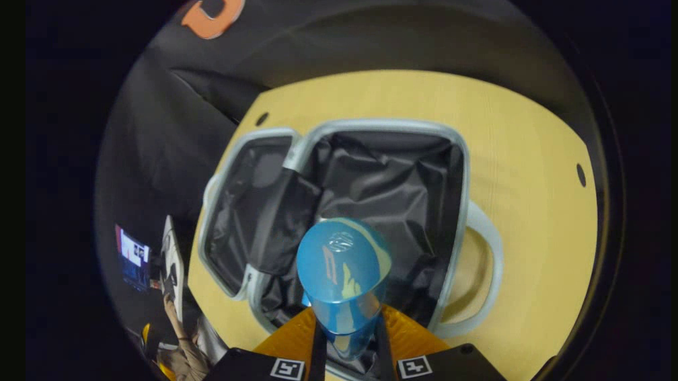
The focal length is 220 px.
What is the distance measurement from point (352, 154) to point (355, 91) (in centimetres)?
19.0

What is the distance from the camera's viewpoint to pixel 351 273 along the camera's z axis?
69 millimetres

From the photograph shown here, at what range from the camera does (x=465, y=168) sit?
197 mm

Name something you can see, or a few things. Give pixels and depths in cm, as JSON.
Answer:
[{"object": "bottle", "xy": [343, 277], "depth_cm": 6.8}]

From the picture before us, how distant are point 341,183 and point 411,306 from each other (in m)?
0.207

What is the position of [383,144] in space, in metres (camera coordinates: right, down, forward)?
(0.059, -0.070, 0.277)

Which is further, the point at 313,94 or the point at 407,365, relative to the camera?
the point at 313,94

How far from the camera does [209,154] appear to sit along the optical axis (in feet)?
2.178

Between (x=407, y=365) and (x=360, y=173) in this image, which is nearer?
(x=407, y=365)

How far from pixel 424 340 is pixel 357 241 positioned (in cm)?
7.3

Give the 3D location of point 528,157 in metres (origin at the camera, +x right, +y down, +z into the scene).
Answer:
(0.262, -0.061, 0.206)

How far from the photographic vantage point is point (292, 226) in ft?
0.952

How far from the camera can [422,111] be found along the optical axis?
0.307 meters

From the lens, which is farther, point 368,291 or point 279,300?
point 279,300

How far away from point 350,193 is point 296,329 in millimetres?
218

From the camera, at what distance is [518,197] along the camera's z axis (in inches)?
7.79

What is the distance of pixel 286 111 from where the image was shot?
0.475 metres

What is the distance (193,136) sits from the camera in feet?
1.926
